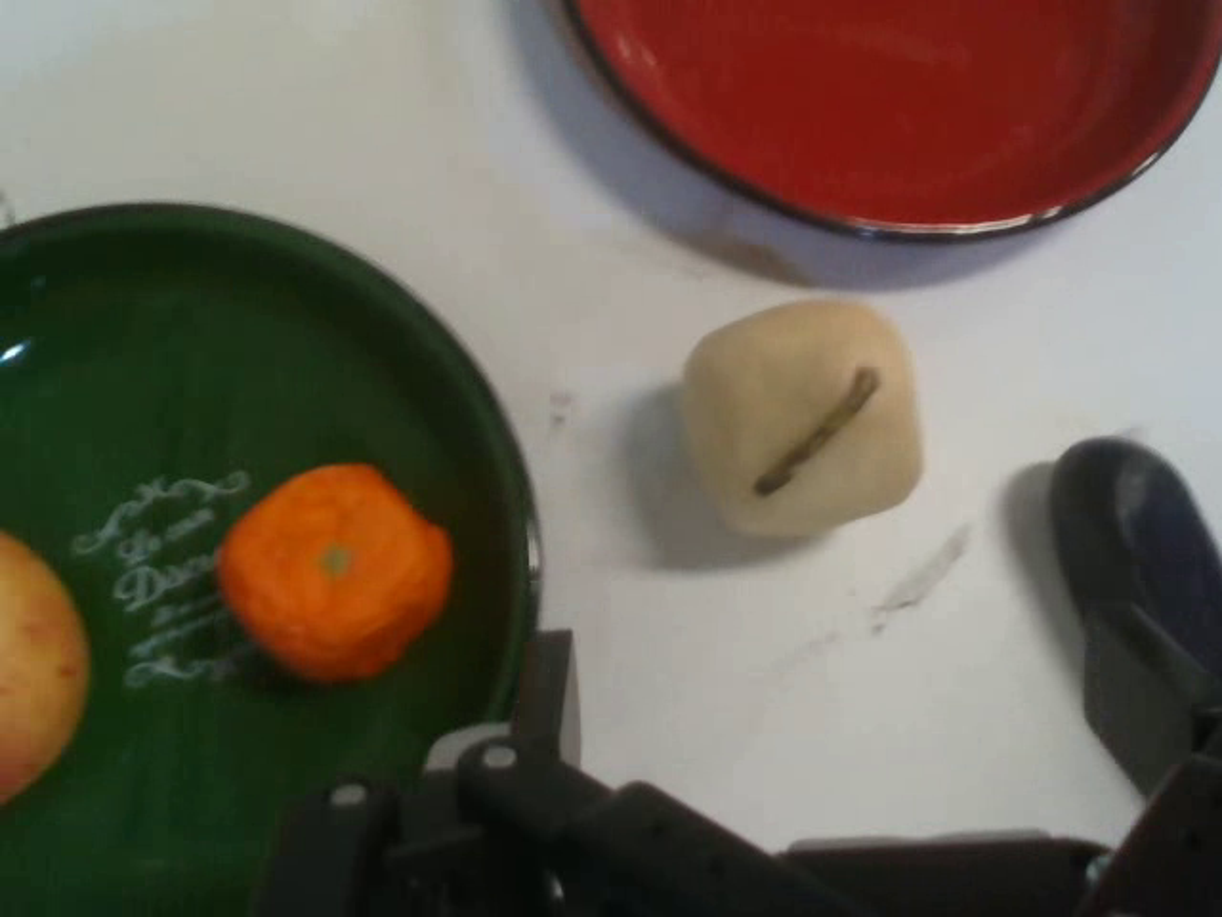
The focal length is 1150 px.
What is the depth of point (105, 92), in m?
0.389
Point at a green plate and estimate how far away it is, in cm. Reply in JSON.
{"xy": [197, 354], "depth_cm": 36.6}
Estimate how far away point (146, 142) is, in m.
0.386
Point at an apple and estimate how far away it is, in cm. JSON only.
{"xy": [44, 648], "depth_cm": 29.3}
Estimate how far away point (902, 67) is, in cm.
41.8
